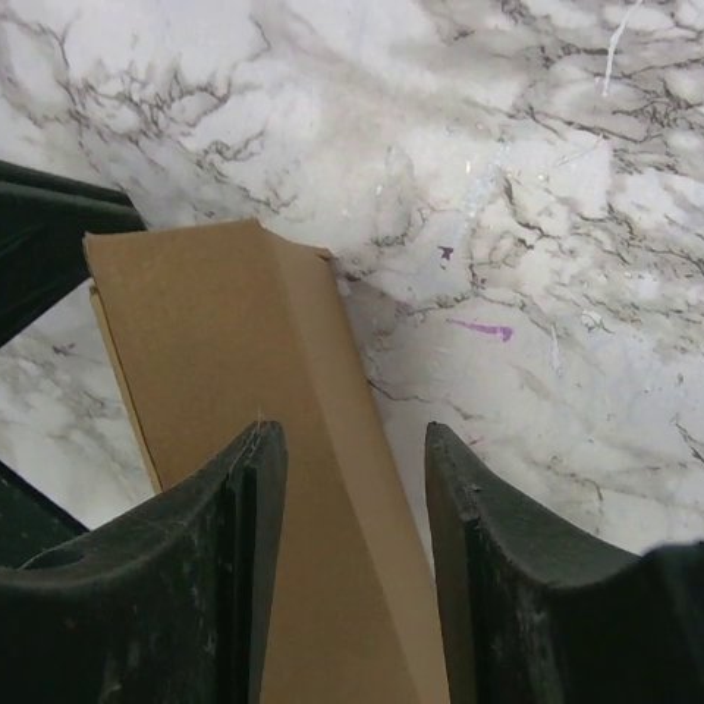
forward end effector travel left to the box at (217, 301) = 5cm
